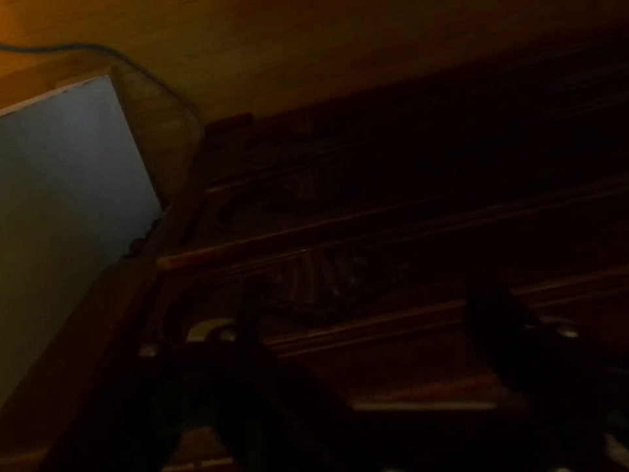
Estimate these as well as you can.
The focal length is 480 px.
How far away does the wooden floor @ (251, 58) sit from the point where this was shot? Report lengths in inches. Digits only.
38.1
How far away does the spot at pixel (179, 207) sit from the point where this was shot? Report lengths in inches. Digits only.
24.3
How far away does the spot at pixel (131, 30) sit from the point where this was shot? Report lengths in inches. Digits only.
36.6
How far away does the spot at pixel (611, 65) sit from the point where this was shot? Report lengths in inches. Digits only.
27.6
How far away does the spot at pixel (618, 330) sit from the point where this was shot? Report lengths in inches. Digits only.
9.6
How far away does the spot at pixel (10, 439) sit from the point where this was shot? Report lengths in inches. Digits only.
10.3
